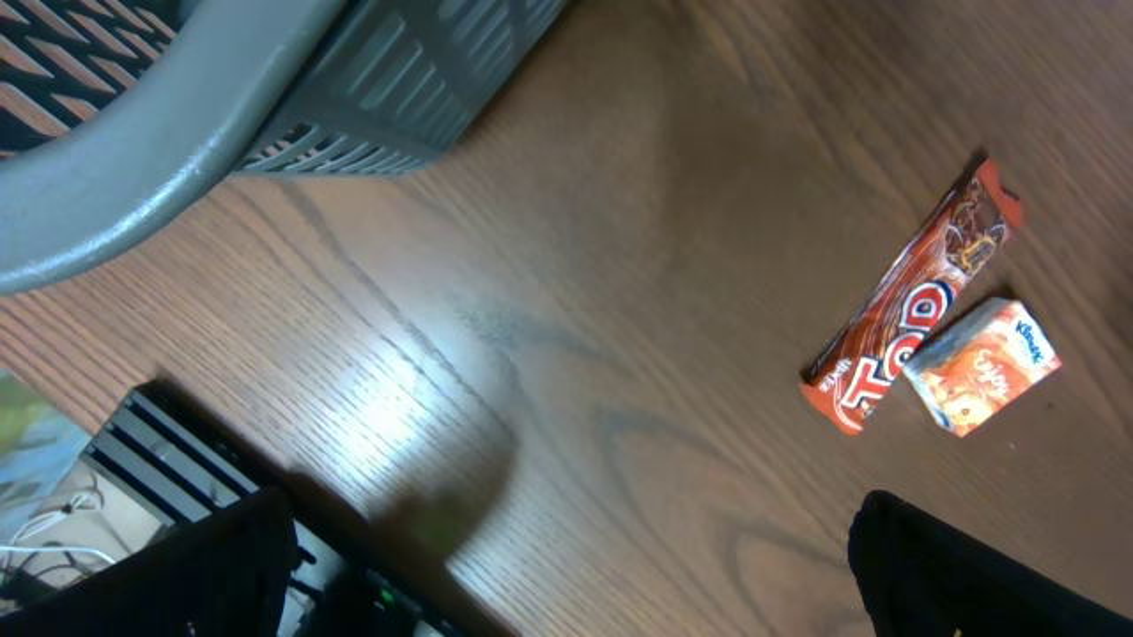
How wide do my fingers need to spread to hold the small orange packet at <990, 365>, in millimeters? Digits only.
53

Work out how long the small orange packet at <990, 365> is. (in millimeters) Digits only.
78

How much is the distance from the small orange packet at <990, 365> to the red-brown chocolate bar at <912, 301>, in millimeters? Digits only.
57

